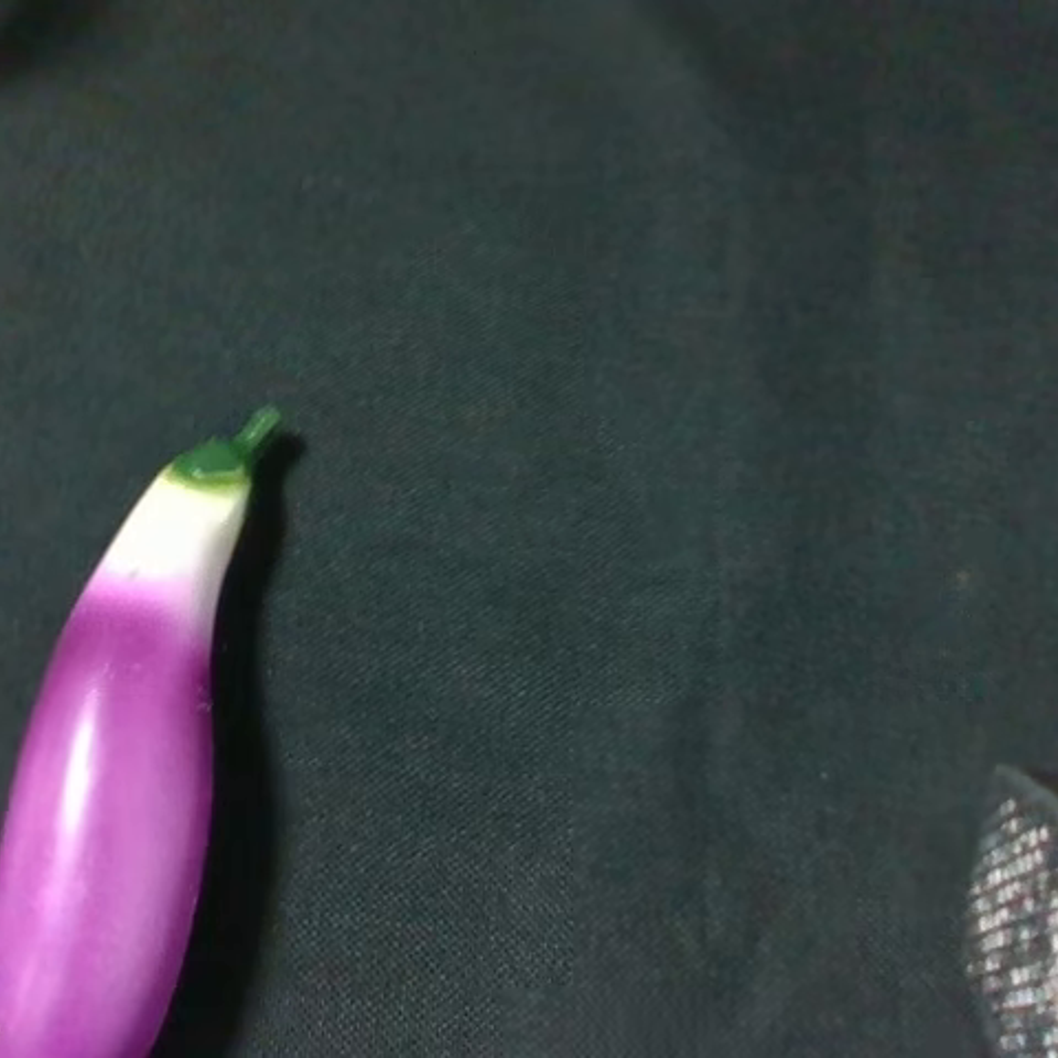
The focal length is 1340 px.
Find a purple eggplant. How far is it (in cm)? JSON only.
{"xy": [95, 880], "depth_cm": 31.5}
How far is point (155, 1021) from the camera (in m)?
0.321
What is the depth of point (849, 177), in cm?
46.5
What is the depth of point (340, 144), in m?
0.460
